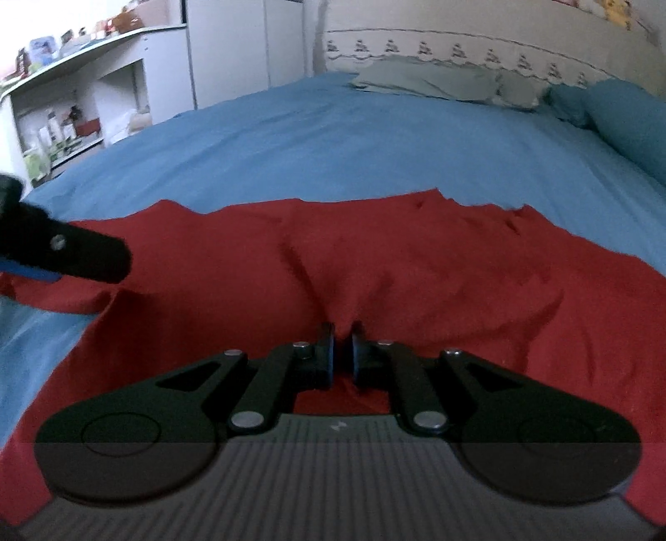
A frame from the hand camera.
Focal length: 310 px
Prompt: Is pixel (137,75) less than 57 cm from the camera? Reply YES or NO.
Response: NO

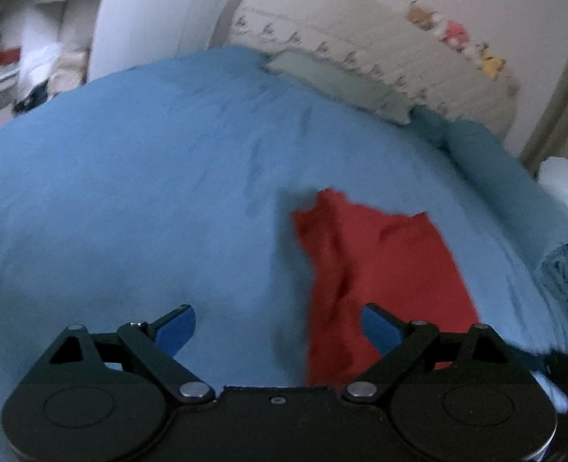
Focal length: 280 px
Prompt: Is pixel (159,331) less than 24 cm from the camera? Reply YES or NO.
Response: YES

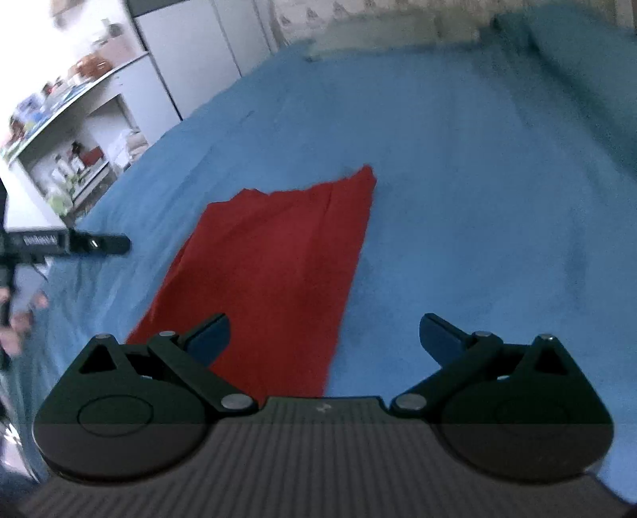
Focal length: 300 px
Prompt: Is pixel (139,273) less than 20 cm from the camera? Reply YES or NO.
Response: NO

